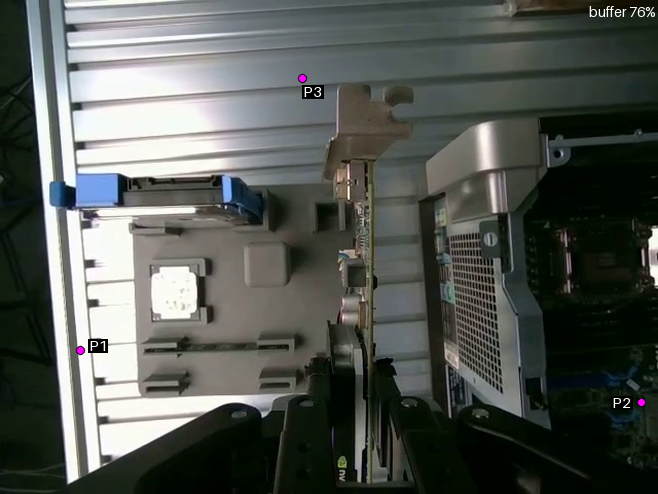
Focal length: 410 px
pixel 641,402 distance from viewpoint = 15.6 inches
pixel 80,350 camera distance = 16.1 inches
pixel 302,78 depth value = 16.2 inches
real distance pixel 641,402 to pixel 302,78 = 18.4 inches
